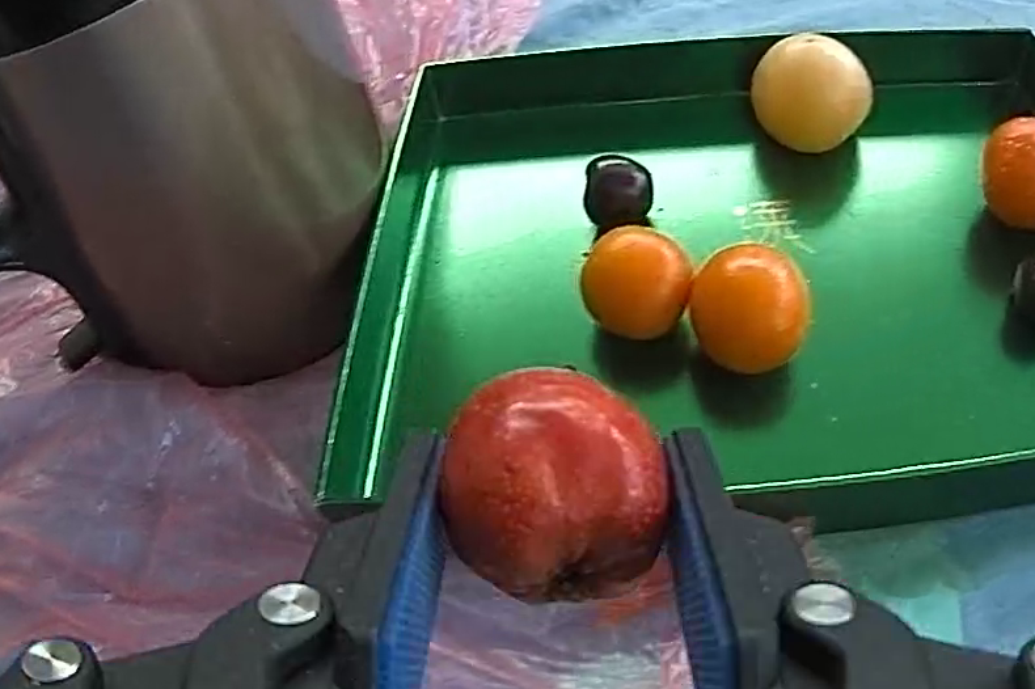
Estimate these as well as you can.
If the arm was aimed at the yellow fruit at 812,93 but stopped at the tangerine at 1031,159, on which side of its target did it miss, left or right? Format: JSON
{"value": "right"}
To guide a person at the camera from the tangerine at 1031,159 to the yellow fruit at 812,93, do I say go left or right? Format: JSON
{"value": "left"}
